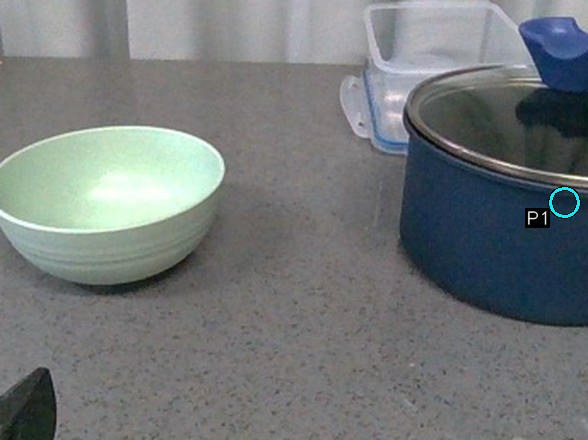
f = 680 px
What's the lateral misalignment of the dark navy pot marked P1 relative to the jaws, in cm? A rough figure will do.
13 centimetres right, roughly.

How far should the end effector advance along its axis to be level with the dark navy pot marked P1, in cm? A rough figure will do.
Estimated 21 centimetres.

